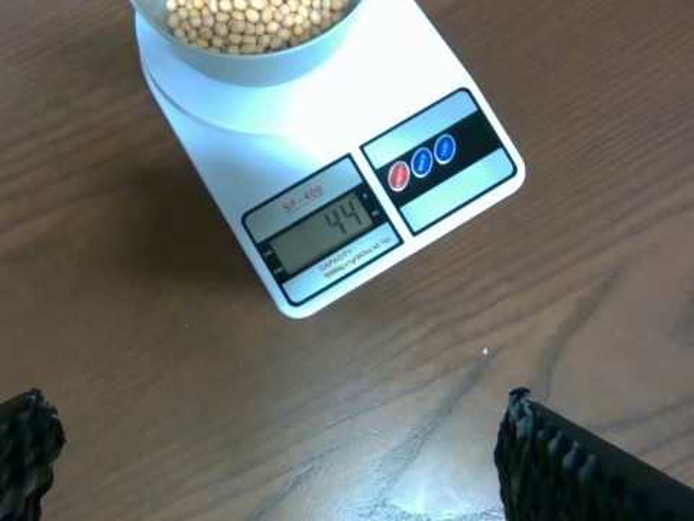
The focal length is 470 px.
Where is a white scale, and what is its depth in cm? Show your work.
Position in the image: (353, 158)
Edges: (202, 178), (439, 36)
Apparent size = sqrt((439 - 202)^2 + (178 - 36)^2) = 276 px
True size ≈ 15.0 cm
Depth = focal length * true size / apparent size = 470 * 15.0 / 276 = 25.5 cm
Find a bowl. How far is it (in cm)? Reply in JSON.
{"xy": [275, 67], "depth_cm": 20.5}
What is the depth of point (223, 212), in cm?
24.4
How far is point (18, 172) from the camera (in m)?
0.277
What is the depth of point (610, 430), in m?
0.237
